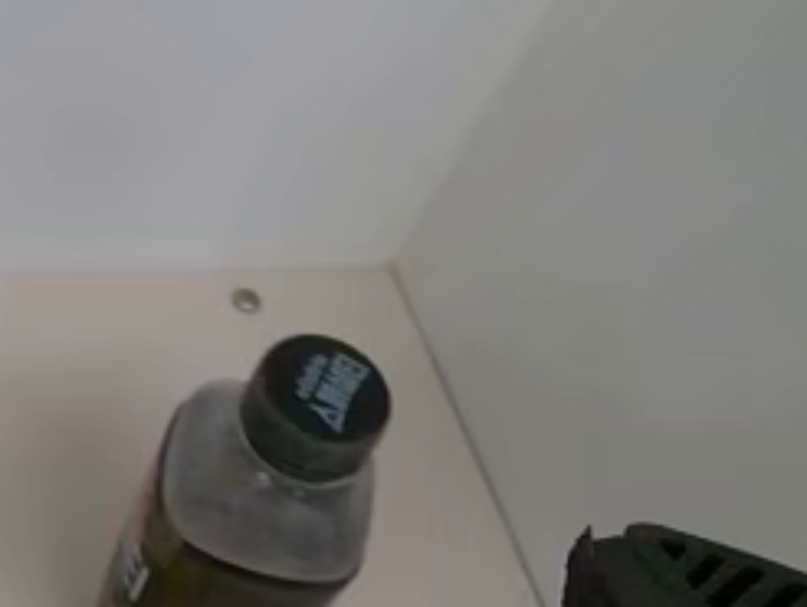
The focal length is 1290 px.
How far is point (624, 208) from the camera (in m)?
0.493
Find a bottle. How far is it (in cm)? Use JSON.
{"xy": [247, 533], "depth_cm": 36.6}
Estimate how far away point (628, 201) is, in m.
0.491
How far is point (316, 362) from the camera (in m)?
0.356
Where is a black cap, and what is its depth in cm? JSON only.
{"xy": [319, 395], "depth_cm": 35.0}
